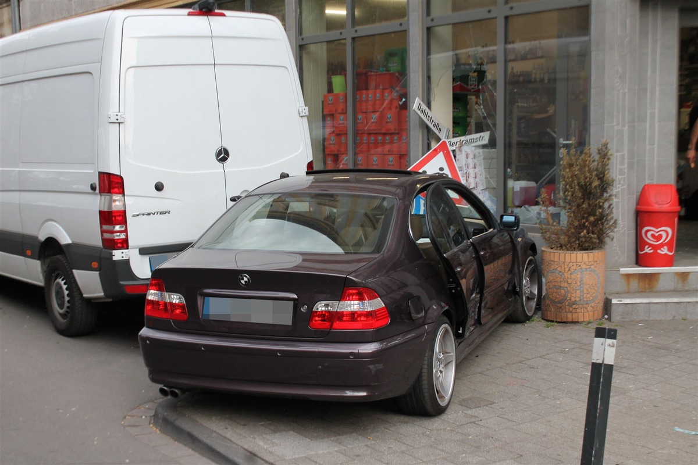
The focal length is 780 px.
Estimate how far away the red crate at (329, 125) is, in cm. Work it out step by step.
Endpoints: (329, 114), (329, 134)
True size ~ 31.6 cm
Apparent size = 134 - 114 = 20 px
Distance = focal length * true size / apparent size = 780 * 31.6 / 20 = 1232.4 cm
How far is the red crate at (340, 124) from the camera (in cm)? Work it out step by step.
Endpoints: (340, 113), (340, 133)
True size ~ 31.2 cm
Apparent size = 133 - 113 = 20 px
Distance = focal length * true size / apparent size = 780 * 31.2 / 20 = 1216.8 cm
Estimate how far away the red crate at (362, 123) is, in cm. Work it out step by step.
Endpoints: (362, 111), (361, 133)
True size ~ 31.8 cm
Apparent size = sqrt((362 - 361)**2 + (133 - 111)**2) = 22 px
Distance = focal length * true size / apparent size = 780 * 31.8 / 22 = 1127.5 cm
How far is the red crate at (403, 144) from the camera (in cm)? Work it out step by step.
Endpoints: (403, 131), (402, 154)
True size ~ 33.0 cm
Apparent size = sqrt((403 - 402)**2 + (154 - 131)**2) = 23 px
Distance = focal length * true size / apparent size = 780 * 33.0 / 23 = 1119.1 cm
